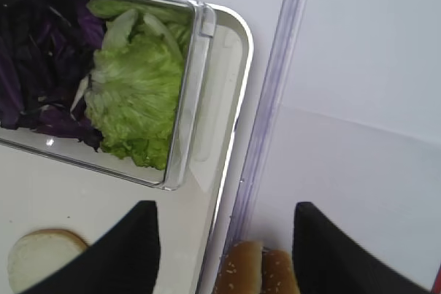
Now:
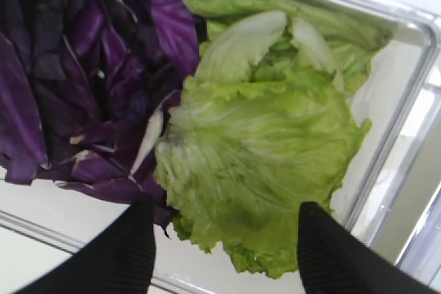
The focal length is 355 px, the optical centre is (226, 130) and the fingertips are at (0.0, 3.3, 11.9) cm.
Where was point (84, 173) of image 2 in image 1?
[46, 119]
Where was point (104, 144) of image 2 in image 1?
[58, 102]
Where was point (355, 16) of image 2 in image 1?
[173, 8]
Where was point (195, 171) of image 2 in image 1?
[106, 105]
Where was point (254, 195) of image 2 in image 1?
[138, 113]
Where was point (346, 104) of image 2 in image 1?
[177, 53]
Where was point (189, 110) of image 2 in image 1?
[101, 70]
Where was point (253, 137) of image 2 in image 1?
[135, 80]
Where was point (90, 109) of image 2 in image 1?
[47, 76]
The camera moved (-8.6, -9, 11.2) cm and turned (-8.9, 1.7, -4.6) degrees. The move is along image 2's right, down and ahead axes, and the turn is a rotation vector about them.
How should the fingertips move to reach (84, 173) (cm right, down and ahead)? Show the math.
Same point in image 1: (46, 119)
Lens distortion: small
Corrected for the turn = (46, 119) rotated by (8.9, -1.7, 4.6) degrees = (32, 47)
Disparity in y = 47 − 173 = -126 px
Pixels from centre = 47 − 130 = -83 px
Depth = (focal length × move down − pixels from centre × move ahead) ÷ disparity = (355 × (-9) − (-83) × 11.2) ÷ (-126) = (-3195 − (-929.6)) ÷ (-126) = -2265.4 ÷ (-126) = 18.0 cm
Right of the camera = (x − centre x) × depth ÷ focal length = (84 − 226) × 18.0 ÷ 355 = -7.2 cm
Down from the camera = (y − centre y) × depth ÷ focal length = (173 − 130) × 18.0 ÷ 355 = 2.2 cm
Offset = (right, down, depth) − fingertips = (-7.2, 2.2, 18.0) − (0.0, 3.3, 11.9) = (-7.2, -1.1, 6.1) cm
Would the fingertips close on that exact spot? no
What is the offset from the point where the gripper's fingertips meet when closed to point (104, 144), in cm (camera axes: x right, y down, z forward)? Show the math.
Same point in image 1: (58, 102)
Lens distortion: small
Corrected for the turn = (58, 102) rotated by (8.9, -1.7, 4.6) degrees = (45, 30)
Disparity in y = 30 − 144 = -114 px
Pixels from centre = 30 − 130 = -100 px
Depth = (focal length × move down − pixels from centre × move ahead) ÷ disparity = (355 × (-9) − (-100) × 11.2) ÷ (-114) = (-3195 − (-1120)) ÷ (-114) = -2075 ÷ (-114) = 18.2 cm
Right of the camera = (x − centre x) × depth ÷ focal length = (104 − 226) × 18.2 ÷ 355 = -6.3 cm
Down from the camera = (y − centre y) × depth ÷ focal length = (144 − 130) × 18.2 ÷ 355 = 0.7 cm
Offset = (right, down, depth) − fingertips = (-6.3, 0.7, 18.2) − (0.0, 3.3, 11.9) = (-6.3, -2.6, 6.3) cm
Would the fingertips close on that exact spot? no
